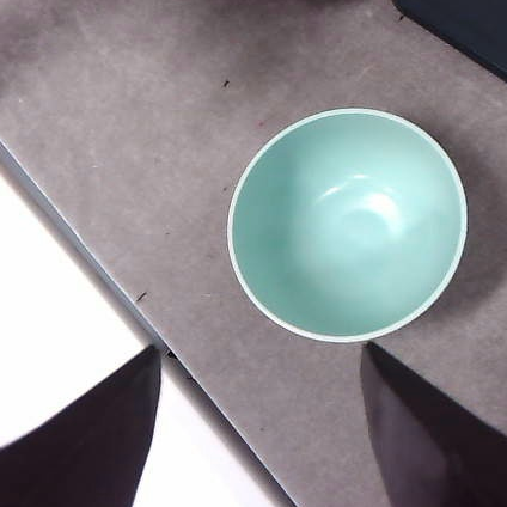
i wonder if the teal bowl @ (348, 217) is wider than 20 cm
No.
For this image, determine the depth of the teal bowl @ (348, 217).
Maybe 32 cm.
